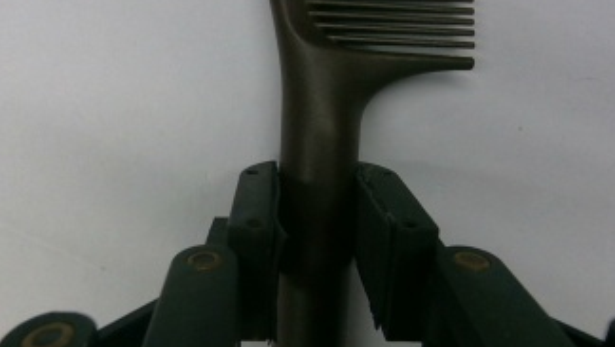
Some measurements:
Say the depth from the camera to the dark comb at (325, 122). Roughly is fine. roughly 8cm
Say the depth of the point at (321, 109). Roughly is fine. roughly 8cm
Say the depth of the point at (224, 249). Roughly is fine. roughly 7cm
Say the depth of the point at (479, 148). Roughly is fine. roughly 11cm
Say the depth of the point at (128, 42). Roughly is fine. roughly 10cm
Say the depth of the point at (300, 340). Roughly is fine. roughly 9cm
